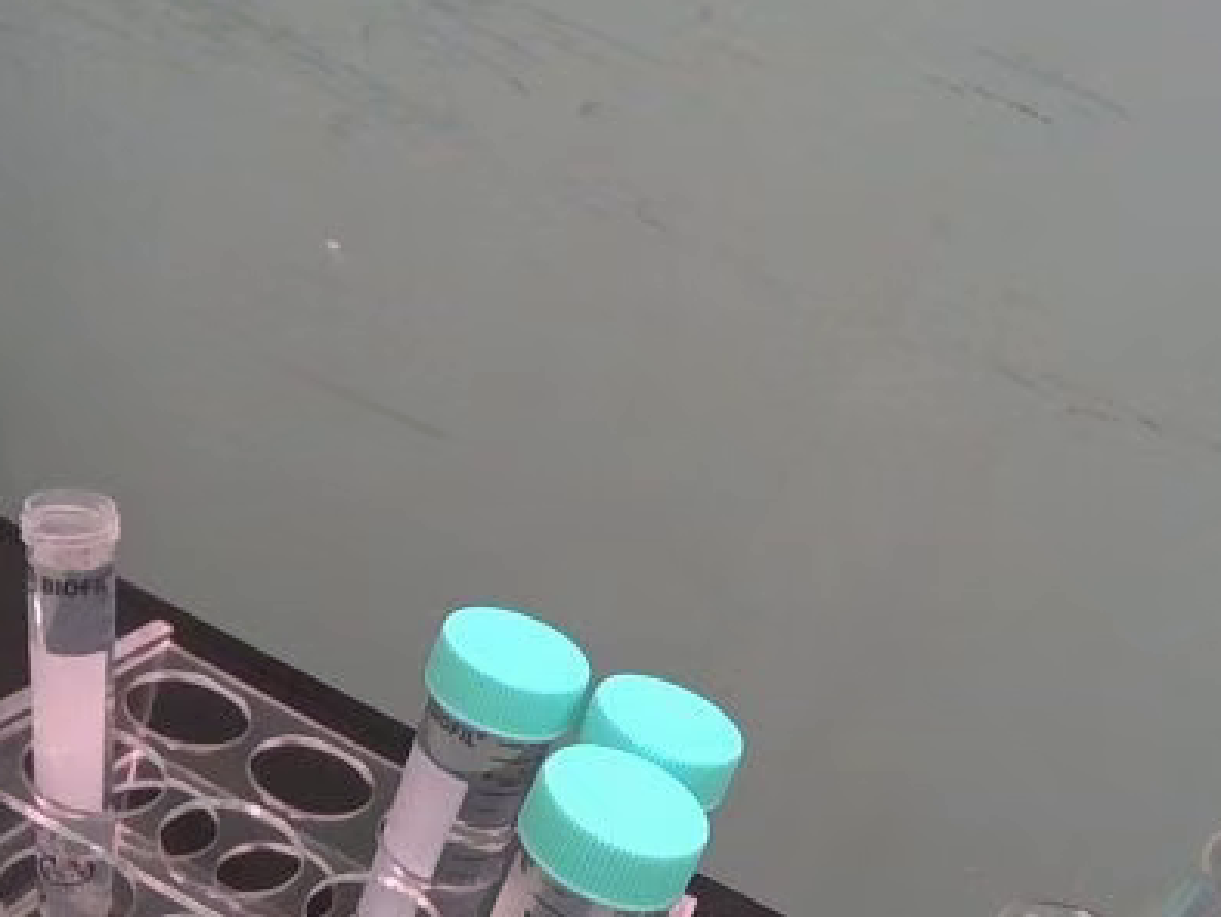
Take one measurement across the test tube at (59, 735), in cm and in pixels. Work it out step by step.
Actual size ≈ 1.6 cm
Edge pixels: (32, 735), (110, 735)
Apparent size = 110 - 32 = 78 px
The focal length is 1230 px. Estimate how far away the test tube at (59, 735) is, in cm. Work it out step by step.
Depth = focal length · actual size / apparent size = 1230 · 1.6 / 78 = 25.2 cm
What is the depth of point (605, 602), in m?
0.793
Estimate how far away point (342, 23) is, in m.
0.707
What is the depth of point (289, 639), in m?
0.873
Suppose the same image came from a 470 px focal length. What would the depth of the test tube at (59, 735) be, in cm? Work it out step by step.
Depth = focal length · actual size / apparent size = 470 · 1.6 / 78 = 9.6 cm
